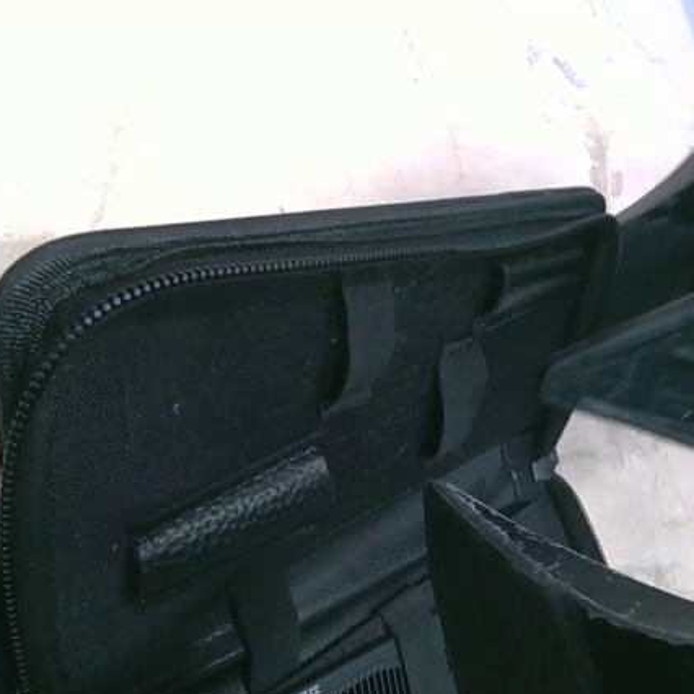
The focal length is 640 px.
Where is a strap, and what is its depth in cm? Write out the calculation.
Pixel: (367, 285)
Opposite edges: (358, 404), (372, 267)
Apparent size = √((372 − 358)² + (404 − 267)²) = 138 px
Physical size ≈ 3.6 cm
Distance = focal length × physical size / apparent size = 640 × 3.6 / 138 = 16.7 cm
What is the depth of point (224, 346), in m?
0.13
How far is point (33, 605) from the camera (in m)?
0.12
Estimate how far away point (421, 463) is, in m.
0.20
